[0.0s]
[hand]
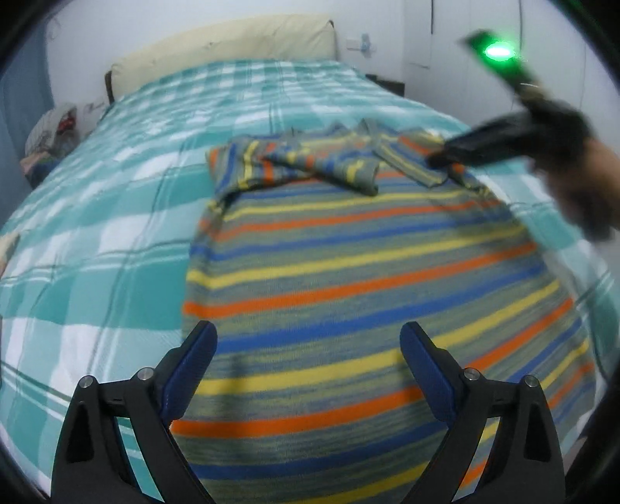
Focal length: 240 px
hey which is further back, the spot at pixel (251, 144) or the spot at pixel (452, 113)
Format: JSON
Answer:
{"estimate": "spot at pixel (452, 113)"}
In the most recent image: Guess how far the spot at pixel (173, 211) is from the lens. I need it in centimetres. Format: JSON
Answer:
{"estimate_cm": 25.3}
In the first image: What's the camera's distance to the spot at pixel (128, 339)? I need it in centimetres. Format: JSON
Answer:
{"estimate_cm": 14.1}
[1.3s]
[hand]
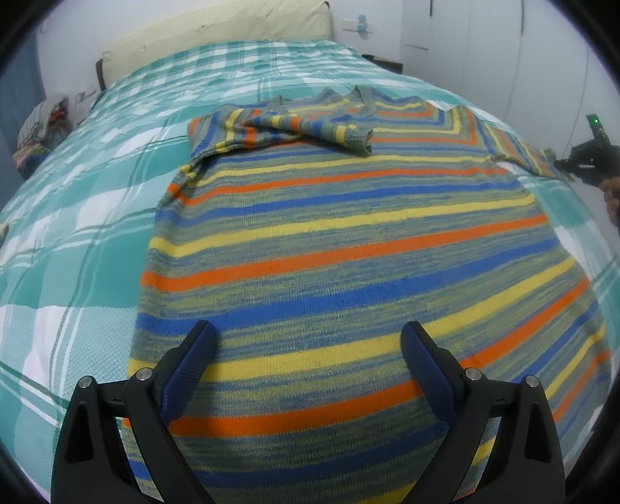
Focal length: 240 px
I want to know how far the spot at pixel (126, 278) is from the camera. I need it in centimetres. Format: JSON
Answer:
{"estimate_cm": 13.5}
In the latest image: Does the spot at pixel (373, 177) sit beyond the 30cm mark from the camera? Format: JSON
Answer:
{"estimate": false}
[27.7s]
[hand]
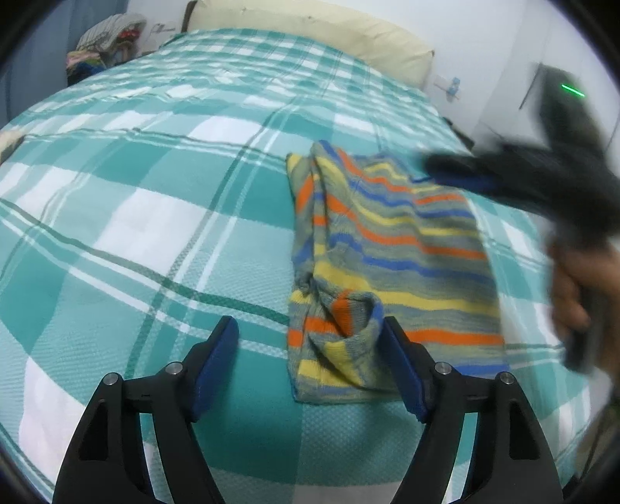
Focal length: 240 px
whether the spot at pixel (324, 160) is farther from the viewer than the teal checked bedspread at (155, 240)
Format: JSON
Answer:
{"estimate": true}
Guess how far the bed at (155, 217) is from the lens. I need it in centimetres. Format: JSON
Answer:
{"estimate_cm": 15.7}
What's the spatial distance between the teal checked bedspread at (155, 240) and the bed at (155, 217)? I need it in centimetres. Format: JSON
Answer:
{"estimate_cm": 2.4}
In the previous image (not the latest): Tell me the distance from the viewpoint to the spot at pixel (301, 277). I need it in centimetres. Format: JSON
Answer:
{"estimate_cm": 12.2}
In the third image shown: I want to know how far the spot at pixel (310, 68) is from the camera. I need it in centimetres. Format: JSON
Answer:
{"estimate_cm": 87.7}
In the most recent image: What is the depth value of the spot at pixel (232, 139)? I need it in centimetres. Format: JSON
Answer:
{"estimate_cm": 24.6}
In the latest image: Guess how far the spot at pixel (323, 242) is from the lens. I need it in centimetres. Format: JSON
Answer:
{"estimate_cm": 15.9}
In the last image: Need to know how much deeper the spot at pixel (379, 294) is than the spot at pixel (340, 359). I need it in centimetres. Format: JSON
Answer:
{"estimate_cm": 3.5}
